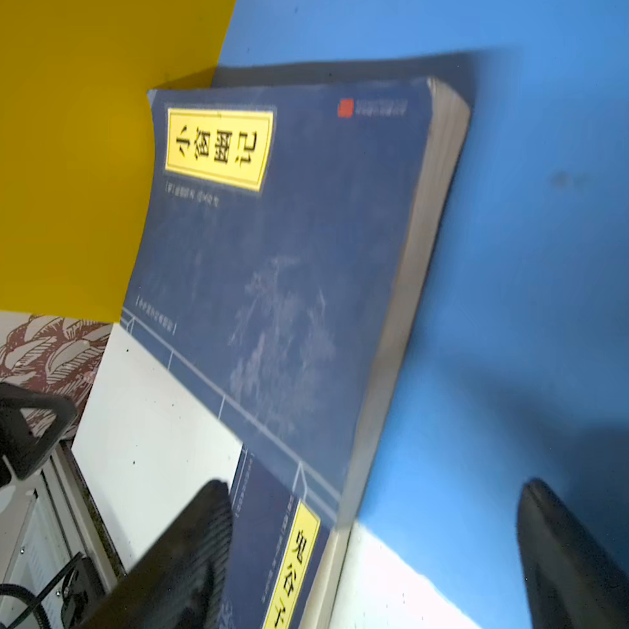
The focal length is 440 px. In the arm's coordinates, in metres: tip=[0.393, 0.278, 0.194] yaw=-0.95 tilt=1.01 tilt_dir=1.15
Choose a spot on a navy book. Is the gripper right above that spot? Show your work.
Navy book: pixel (301, 179)
Where the gripper would land: (449, 485)
Gap right in the image: about -0.045 m
Gap up in the image: about 0.097 m
Image right, in the arm's axes = (cos(yaw), sin(yaw)) = (cos(-0.95), sin(-0.95)) = (0.582, -0.813)
Image up, in the arm's axes = (-sin(yaw), cos(yaw)) = (0.813, 0.582)
Move = gap right * image right + gap up * image up = -0.045 * (0.582, -0.813) + 0.097 * (0.813, 0.582) = (0.053, 0.093) m
New position = tip + move = (0.393, 0.278) + (0.053, 0.093) = (0.446, 0.371) m
Distance to move = sqrt(0.053^2 + 0.093^2) = 0.107 m
Lined up (within 0.02 m)? 0.107 >= 0.02, so no
